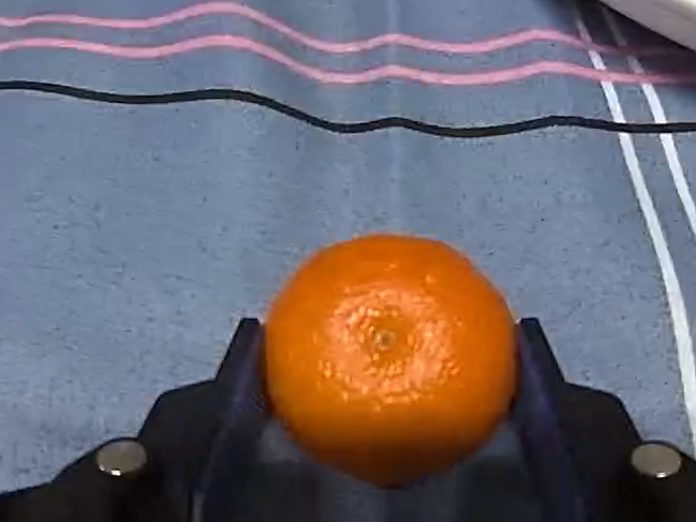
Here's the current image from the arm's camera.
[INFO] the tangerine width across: 4.3 cm
